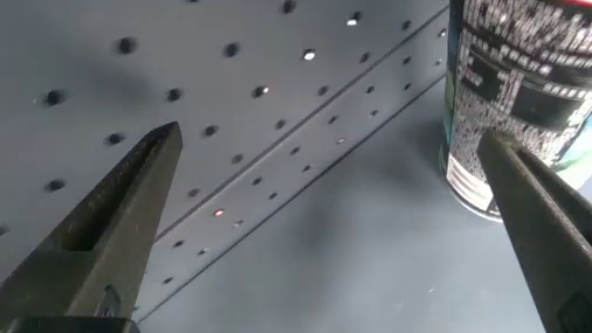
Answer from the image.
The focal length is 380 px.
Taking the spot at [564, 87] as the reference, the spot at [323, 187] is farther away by 114 mm.
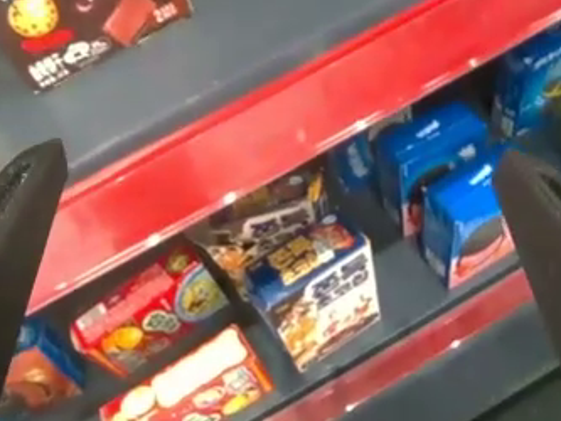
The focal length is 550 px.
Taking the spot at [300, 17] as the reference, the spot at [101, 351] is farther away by 316 mm.
